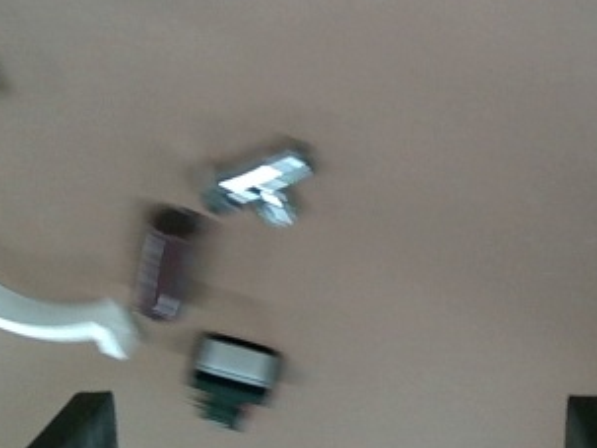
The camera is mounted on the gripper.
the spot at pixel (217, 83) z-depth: 15.8 in
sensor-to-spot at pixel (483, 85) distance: 14.9 in
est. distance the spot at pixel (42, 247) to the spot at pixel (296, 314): 6.1 in
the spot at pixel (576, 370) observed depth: 18.3 in
